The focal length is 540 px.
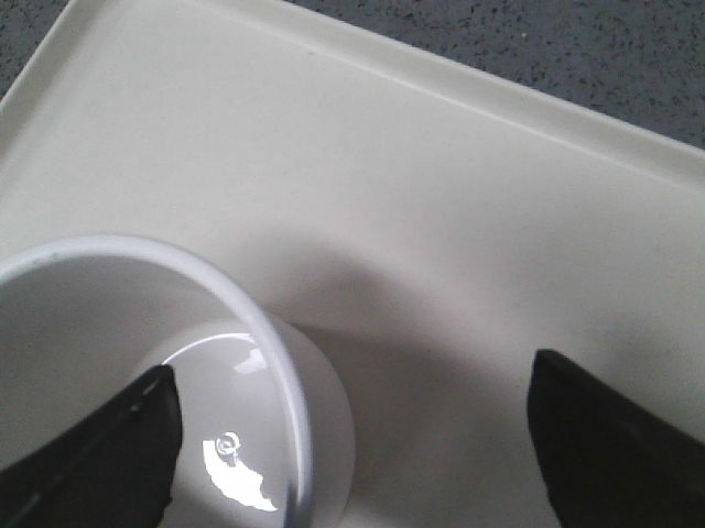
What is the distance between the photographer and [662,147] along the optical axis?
181 mm

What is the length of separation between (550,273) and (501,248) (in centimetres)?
1.8

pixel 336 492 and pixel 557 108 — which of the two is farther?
pixel 557 108

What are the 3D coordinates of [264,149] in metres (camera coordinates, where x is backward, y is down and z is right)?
(-0.214, -0.040, -0.033)

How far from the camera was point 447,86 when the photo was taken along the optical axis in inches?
8.10

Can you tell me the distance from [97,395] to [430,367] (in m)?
0.109

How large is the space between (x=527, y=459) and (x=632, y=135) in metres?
0.112

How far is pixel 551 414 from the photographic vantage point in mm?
105

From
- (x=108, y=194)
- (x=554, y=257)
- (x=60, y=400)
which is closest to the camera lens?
(x=60, y=400)

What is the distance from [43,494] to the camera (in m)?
0.070

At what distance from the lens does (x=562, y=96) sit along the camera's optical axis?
20.2cm

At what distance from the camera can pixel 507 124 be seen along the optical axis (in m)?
0.201

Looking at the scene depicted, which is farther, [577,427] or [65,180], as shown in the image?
[65,180]

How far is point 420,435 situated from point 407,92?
0.126m

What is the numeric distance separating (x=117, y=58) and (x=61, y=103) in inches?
1.21

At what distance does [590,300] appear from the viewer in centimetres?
18.0

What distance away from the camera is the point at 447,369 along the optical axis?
18.1 cm

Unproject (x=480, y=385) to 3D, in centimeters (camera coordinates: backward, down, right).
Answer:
(-17.8, 4.4, 4.3)

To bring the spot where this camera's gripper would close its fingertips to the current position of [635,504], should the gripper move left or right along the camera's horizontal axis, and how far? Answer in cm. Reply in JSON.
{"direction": "right", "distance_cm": 3.8}

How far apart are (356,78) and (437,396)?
0.125 metres

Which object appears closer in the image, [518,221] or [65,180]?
[518,221]

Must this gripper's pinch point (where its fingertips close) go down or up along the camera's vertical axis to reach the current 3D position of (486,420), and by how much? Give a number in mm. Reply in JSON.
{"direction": "down", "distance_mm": 23}

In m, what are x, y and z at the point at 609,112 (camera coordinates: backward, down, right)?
(-0.198, -0.050, 0.094)

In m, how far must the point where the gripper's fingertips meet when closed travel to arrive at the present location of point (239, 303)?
0.034

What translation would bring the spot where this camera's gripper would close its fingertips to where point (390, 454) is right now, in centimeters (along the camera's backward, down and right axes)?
(-6.0, 3.4, 1.0)

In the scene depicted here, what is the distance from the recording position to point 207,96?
0.738 feet

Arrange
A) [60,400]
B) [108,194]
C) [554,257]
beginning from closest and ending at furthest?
[60,400] → [554,257] → [108,194]
